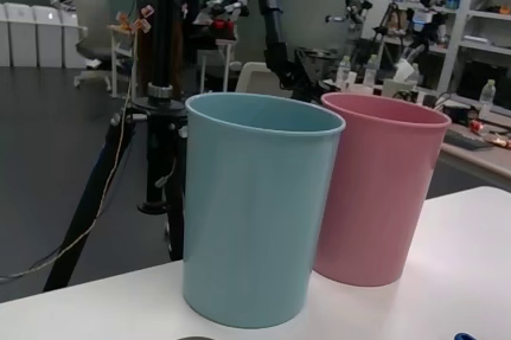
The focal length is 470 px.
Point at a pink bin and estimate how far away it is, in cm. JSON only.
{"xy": [384, 166], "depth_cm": 53.8}
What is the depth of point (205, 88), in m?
6.030
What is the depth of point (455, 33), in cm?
706.8
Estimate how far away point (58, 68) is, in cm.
609.2
